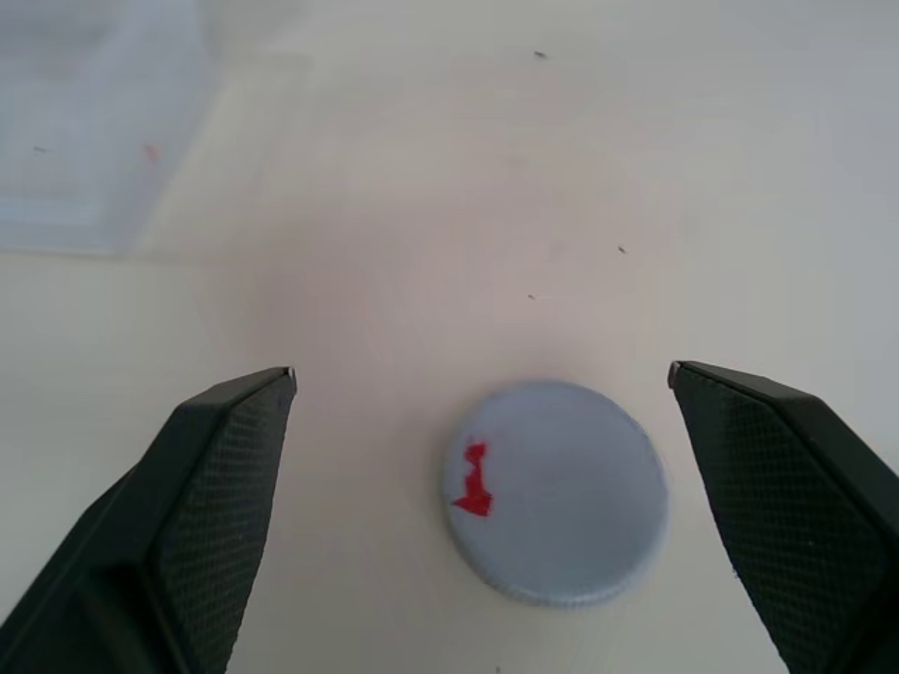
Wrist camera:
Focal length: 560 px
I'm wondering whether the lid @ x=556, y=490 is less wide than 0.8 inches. No
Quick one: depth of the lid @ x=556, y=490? 12.3 centimeters
